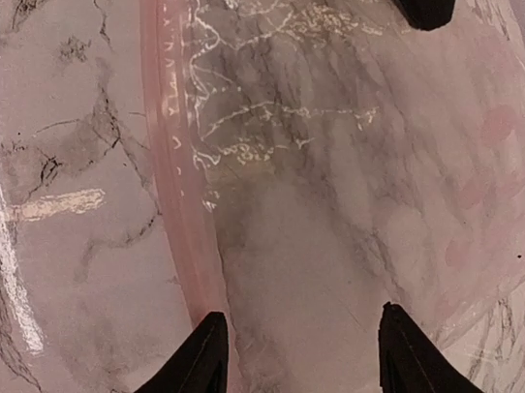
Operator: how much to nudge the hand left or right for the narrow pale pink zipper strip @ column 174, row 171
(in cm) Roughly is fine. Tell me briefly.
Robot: My estimate is 6 centimetres to the left.
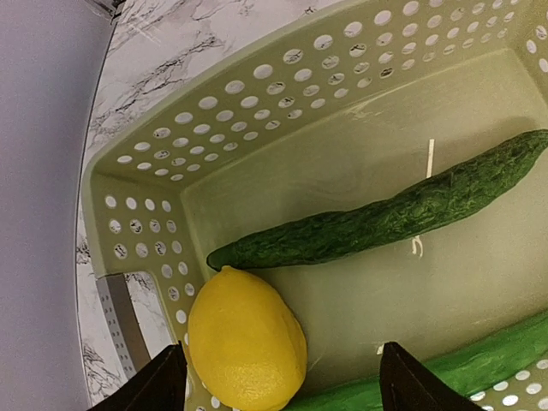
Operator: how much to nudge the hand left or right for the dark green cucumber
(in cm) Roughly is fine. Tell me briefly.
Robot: My estimate is 5 centimetres to the right.
